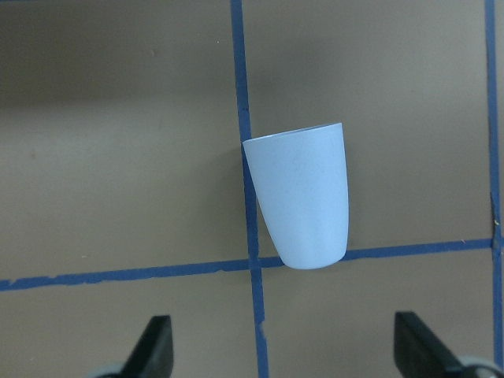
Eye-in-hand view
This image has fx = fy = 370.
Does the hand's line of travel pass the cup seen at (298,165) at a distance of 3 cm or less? no
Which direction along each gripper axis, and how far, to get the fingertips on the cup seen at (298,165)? 1.8 cm to the right, 6.5 cm up and 10.0 cm forward
